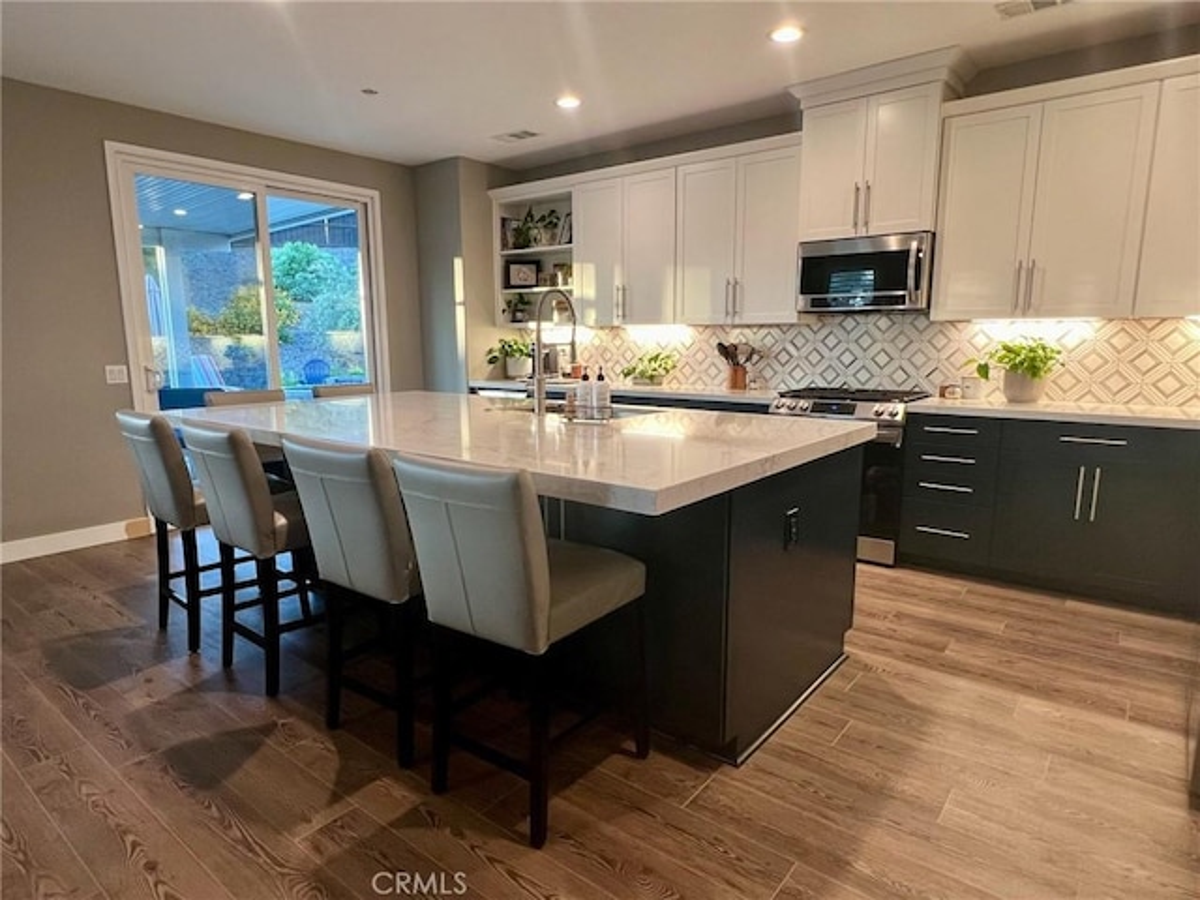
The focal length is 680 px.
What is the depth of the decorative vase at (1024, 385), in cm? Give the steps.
Opposite edges: (1002, 387), (1045, 387)
Real size ≈ 22.8 cm
Size in pixels = 1045 - 1002 = 43 px
Distance = focal length * real size / size in pixels = 680 * 22.8 / 43 = 360.6 cm
